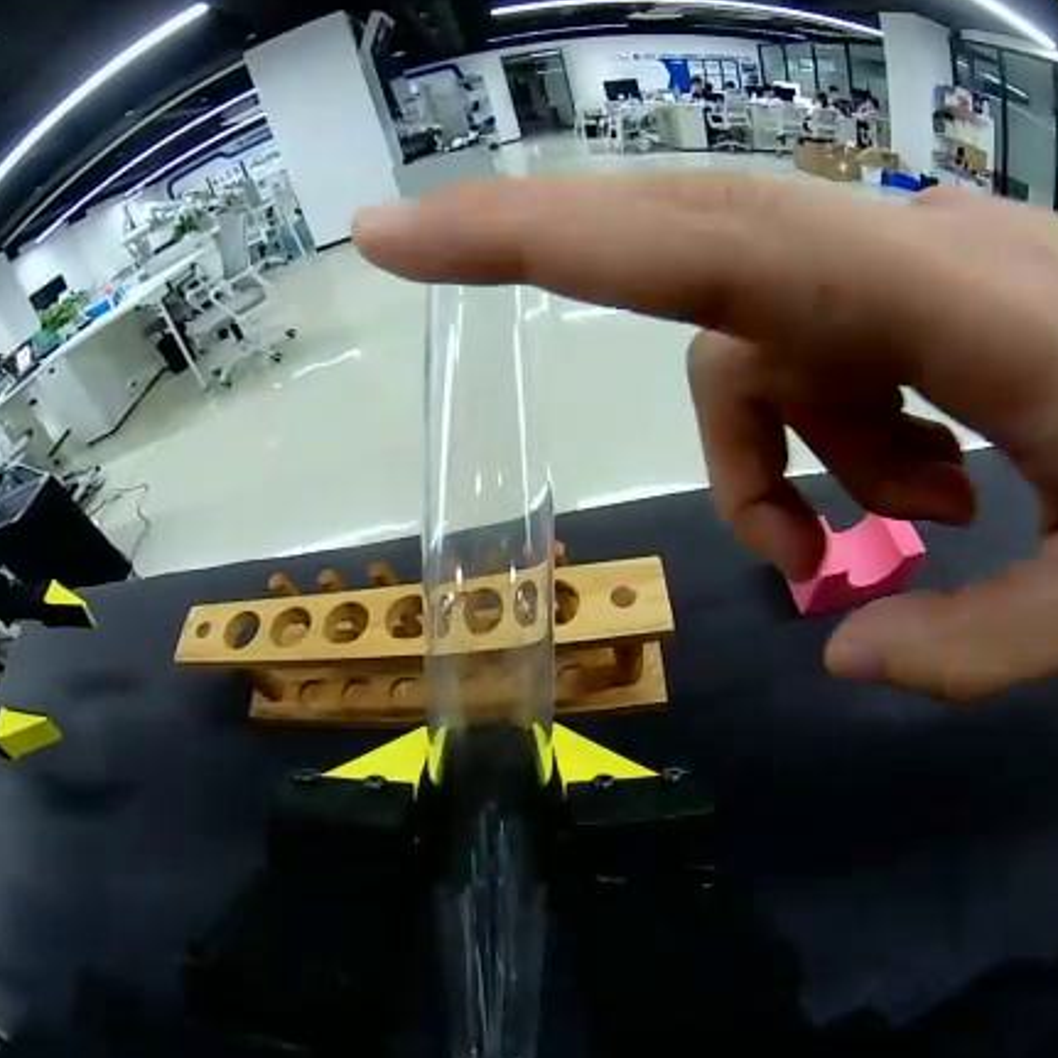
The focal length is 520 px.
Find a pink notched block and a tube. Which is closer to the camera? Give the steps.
Pink notched block: at (872, 558), depth ≈ 24.4 cm
Tube: at (484, 688), depth ≈ 9.9 cm
Depths: 9.9 < 24.4
Closer: tube
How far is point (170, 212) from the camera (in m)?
2.951
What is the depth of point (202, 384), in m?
2.642
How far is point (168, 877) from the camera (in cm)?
21.6
